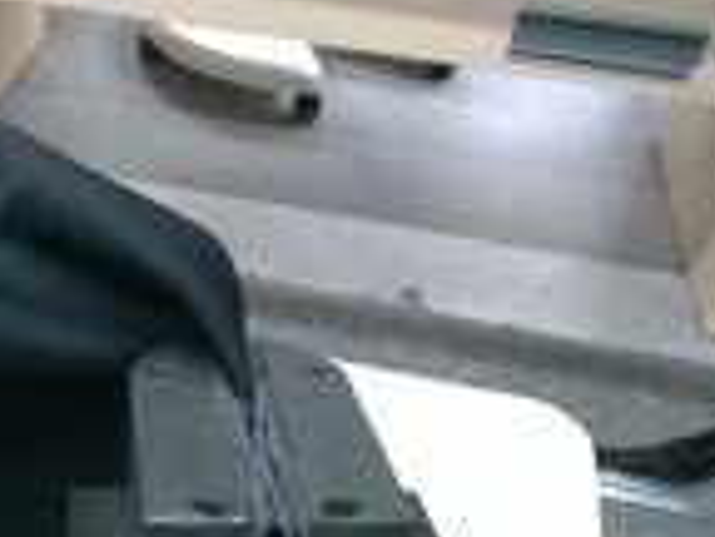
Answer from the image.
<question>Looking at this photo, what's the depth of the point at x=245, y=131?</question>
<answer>About 1847 millimeters.</answer>
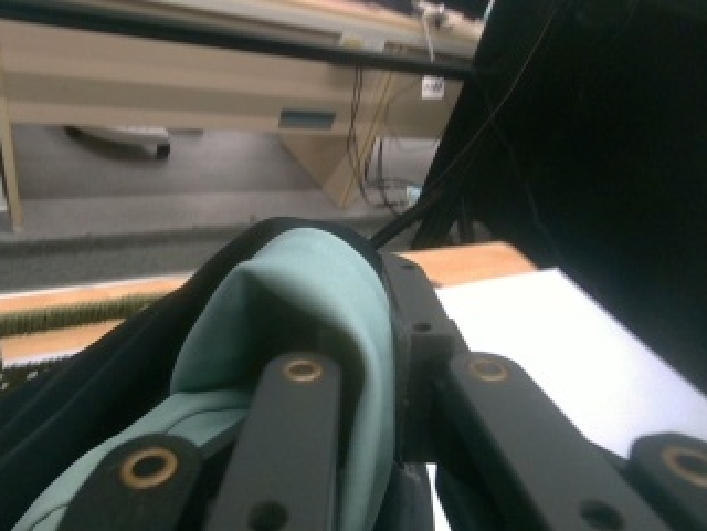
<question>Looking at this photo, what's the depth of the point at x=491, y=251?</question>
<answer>About 831 millimeters.</answer>
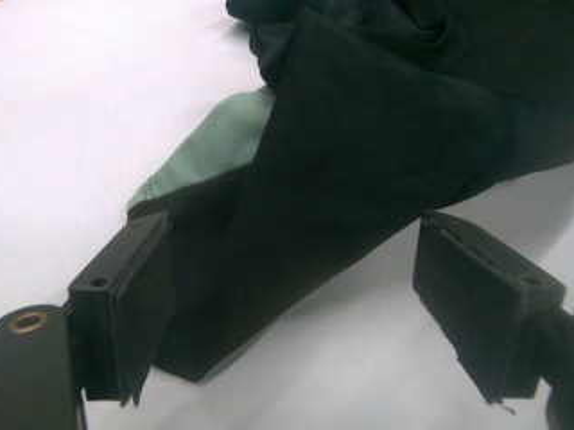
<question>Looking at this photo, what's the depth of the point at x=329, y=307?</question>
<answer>About 144 millimeters.</answer>
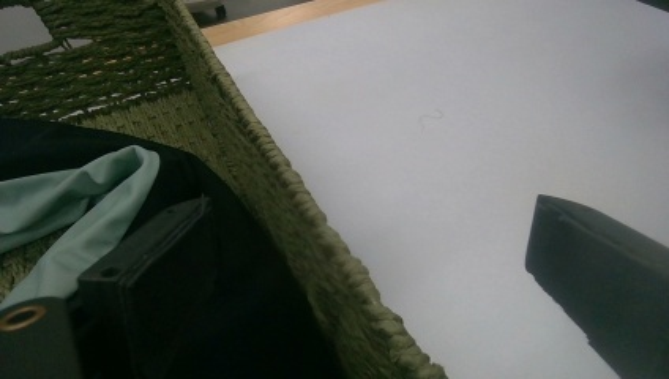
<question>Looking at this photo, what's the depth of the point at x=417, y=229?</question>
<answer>About 245 millimeters.</answer>
